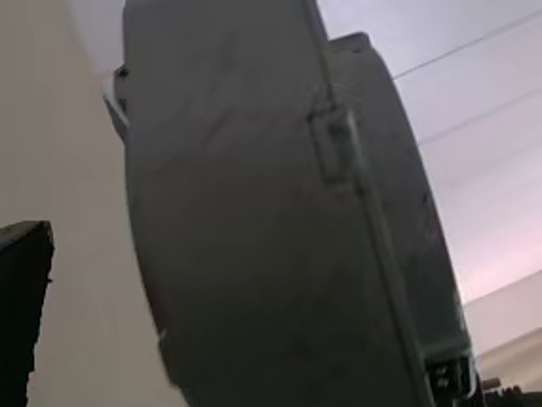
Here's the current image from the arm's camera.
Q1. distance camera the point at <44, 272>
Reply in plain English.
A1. The point at <44, 272> lies at roughly 89 millimeters from the camera.

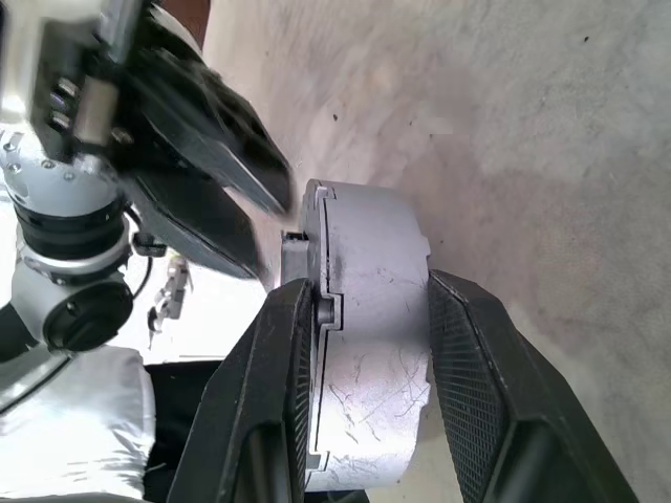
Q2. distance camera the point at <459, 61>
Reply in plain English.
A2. The point at <459, 61> lies at roughly 141 millimeters from the camera.

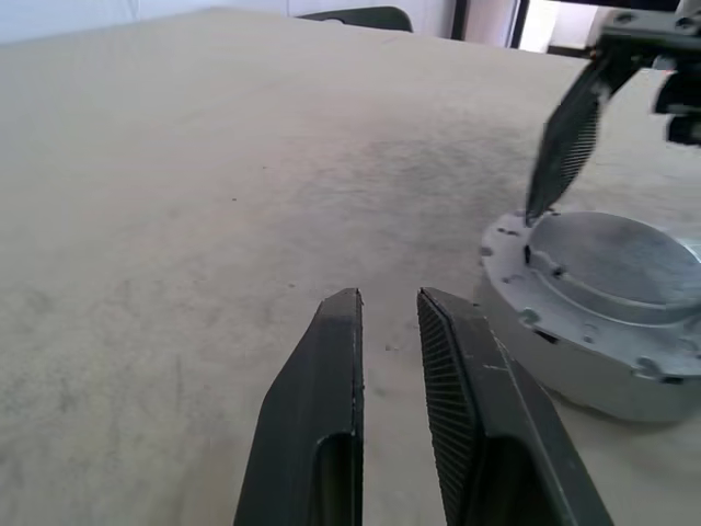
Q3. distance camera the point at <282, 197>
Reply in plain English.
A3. The point at <282, 197> lies at roughly 246 millimeters from the camera.

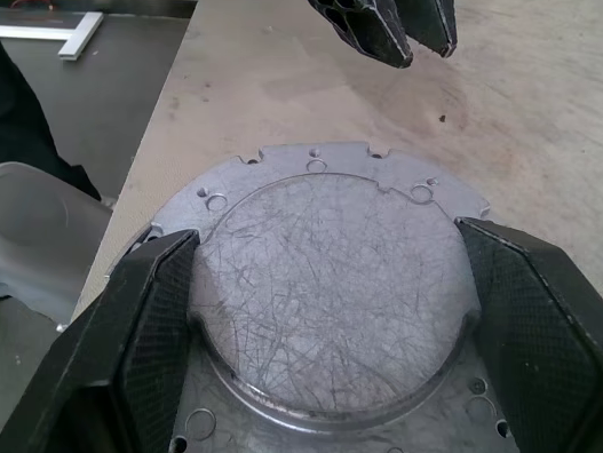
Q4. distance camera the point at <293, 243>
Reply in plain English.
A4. The point at <293, 243> lies at roughly 102 millimeters from the camera.

